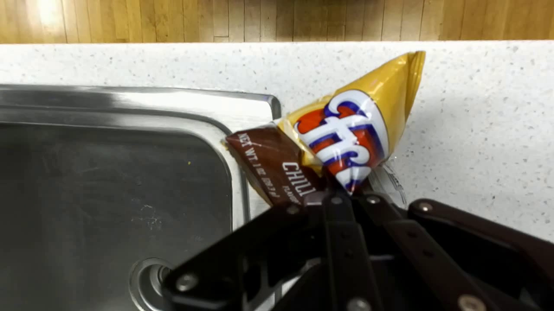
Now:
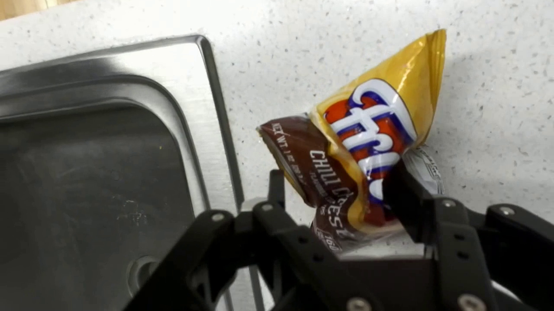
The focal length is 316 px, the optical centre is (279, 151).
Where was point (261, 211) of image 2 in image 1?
on the gripper
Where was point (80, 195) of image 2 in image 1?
[98, 193]
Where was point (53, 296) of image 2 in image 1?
[52, 284]
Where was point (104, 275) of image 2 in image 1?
[106, 270]
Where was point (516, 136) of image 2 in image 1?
[514, 221]
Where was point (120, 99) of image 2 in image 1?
[185, 130]
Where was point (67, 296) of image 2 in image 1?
[65, 286]
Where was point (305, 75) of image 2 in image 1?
hidden
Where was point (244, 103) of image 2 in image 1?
hidden
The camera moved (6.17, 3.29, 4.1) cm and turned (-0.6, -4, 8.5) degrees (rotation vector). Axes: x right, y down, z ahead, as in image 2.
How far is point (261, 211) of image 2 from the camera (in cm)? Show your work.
In image 1: it moves with the camera, so can't triangulate
Depth ≈ 11.9 cm
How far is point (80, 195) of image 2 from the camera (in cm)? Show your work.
In image 1: (98, 193)
Lens distortion: small
Corrected for the turn = (98, 193) rotated by (0.6, 4, -8.5) degrees = (134, 212)
Shift in x = 134 - 80 = 54 px
Pixels from centre = 134 - 279 = -145 px
Depth = (focal length · move right - pixels from centre · move ahead) / shift = (316 · 6.17 - (-145) · 4.1) / 54 = (1949.72 - (-594.5)) / 54 = 2544.22 / 54 = 47.1 cm
